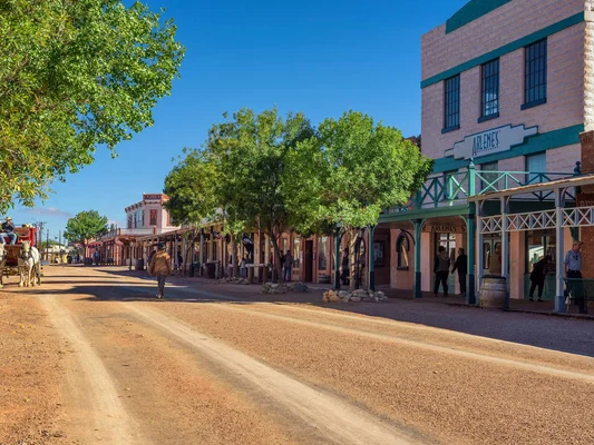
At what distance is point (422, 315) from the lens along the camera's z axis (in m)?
18.5

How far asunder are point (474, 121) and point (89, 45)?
51.7ft

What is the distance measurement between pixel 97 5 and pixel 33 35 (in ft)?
11.7

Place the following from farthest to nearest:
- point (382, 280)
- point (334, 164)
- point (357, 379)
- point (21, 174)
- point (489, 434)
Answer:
point (382, 280) > point (334, 164) > point (21, 174) > point (357, 379) > point (489, 434)

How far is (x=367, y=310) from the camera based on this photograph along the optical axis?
20.0 meters

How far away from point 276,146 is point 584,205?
1340cm

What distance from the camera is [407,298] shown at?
25516 millimetres

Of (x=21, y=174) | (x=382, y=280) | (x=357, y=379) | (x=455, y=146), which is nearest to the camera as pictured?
(x=357, y=379)

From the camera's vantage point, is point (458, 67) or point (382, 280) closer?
point (458, 67)

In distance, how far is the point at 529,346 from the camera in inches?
477

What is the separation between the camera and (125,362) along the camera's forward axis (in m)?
10.3

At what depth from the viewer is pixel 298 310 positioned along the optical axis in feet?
65.3

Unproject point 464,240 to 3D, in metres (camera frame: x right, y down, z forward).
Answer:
(6.39, 0.70, 28.28)

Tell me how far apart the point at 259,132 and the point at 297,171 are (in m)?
7.21

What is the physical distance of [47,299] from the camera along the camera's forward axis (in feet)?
73.4

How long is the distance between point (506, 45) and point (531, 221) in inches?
341

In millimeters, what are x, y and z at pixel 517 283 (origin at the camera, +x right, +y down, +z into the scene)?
(7444, 2049, 24955)

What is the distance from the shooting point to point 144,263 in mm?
66303

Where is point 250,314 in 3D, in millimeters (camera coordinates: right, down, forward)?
(-1156, 2271, 18323)

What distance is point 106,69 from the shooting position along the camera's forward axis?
16.9m

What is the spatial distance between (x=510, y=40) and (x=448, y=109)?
4.37m

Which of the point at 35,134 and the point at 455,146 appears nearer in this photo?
the point at 35,134

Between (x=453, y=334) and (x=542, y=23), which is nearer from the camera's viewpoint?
(x=453, y=334)
